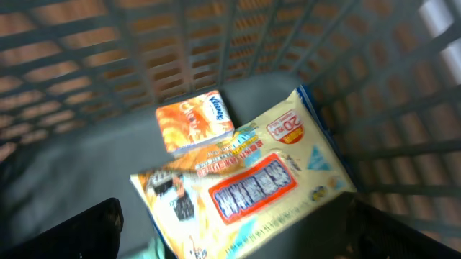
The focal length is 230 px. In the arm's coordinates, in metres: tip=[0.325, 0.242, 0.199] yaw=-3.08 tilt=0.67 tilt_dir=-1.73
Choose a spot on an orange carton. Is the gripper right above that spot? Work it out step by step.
Orange carton: pixel (196, 124)
Going straight down, the gripper lands at: (205, 191)
Error right in the image ~ -0.012 m
Error up in the image ~ 0.068 m
Image right, in the arm's axes = (cos(yaw), sin(yaw)) = (cos(-3.08), sin(-3.08)) = (-0.998, -0.062)
Image up, in the arm's axes = (-sin(yaw), cos(yaw)) = (0.062, -0.998)
Move = error right * image right + error up * image up = -0.012 * (-0.998, -0.062) + 0.068 * (0.062, -0.998) = (0.016, -0.067) m
New position = tip + move = (0.325, 0.242) + (0.016, -0.067) = (0.341, 0.175) m
Distance to move = sqrt(0.016**2 + (-0.067)**2) = 0.069 m
Lined up (within 0.02 m)? 0.069 >= 0.02, so no
